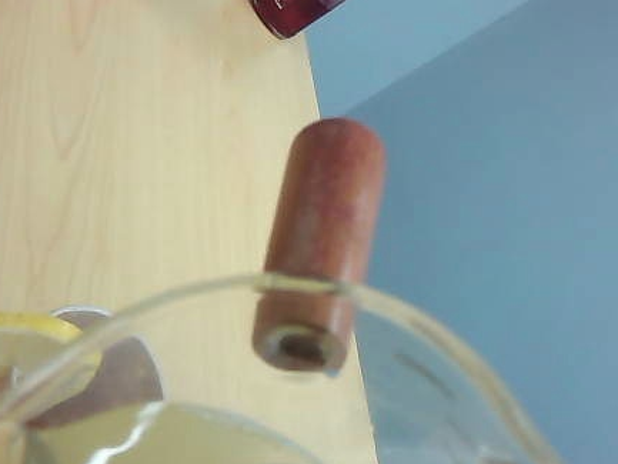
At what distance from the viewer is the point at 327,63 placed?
7.190 ft

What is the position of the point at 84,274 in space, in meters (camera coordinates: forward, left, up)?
(0.432, 0.144, -0.027)

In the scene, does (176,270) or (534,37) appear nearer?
(176,270)

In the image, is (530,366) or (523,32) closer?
(530,366)

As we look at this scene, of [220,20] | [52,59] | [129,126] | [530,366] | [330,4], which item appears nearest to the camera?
[52,59]

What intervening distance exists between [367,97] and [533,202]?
2.643 feet

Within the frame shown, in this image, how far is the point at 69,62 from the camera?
0.51 metres

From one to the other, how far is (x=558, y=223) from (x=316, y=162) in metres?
1.67

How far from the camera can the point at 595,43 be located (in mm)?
1785

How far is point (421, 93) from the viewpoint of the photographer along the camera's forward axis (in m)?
2.16

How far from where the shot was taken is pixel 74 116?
0.49 meters

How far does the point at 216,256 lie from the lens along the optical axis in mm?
558

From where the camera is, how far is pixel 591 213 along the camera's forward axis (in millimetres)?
1599

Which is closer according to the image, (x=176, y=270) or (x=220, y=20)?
(x=176, y=270)

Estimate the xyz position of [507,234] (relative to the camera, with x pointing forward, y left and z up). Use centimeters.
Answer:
(173.2, -53.9, -0.8)

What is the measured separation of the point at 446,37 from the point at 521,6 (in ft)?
0.84

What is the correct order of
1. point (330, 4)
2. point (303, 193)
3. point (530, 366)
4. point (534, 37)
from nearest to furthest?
point (303, 193) → point (330, 4) → point (530, 366) → point (534, 37)

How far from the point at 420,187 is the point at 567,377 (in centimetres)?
74.0

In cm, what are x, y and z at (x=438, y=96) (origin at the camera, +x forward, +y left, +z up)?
(210.7, -42.8, 44.8)

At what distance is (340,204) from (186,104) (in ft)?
1.79

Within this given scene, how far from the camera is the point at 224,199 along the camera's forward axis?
612 mm

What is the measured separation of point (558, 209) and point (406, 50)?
808 mm

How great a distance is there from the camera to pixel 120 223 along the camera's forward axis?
0.48 metres
